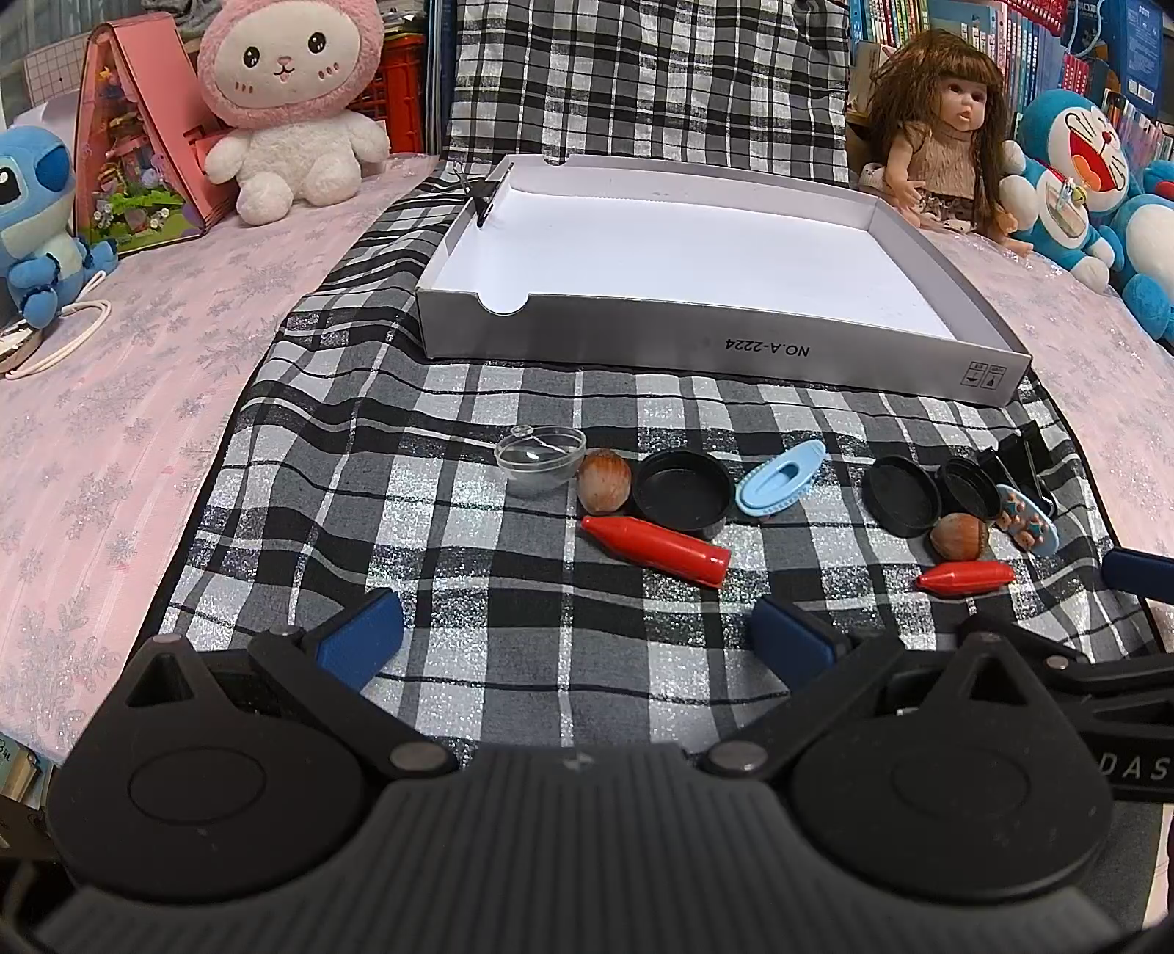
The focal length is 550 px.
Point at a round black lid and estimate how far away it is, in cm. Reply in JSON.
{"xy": [899, 492], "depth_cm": 18.3}
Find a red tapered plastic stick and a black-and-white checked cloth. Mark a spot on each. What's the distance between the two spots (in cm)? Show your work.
Red tapered plastic stick: pixel (637, 541), depth: about 16.1 cm
Black-and-white checked cloth: pixel (356, 475), depth: about 18.3 cm
Offset across the image: about 9.8 cm
Depth offset = 18.3 - 16.1 = 2.2 cm
Straight-line distance = sqrt(offset across the image^2 + depth offset^2) = sqrt(9.8^2 + 2.2^2) = 10.0 cm
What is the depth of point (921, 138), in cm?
39.9
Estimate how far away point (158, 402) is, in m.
0.214
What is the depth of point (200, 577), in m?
0.152
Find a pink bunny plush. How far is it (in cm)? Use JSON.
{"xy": [283, 67], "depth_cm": 29.7}
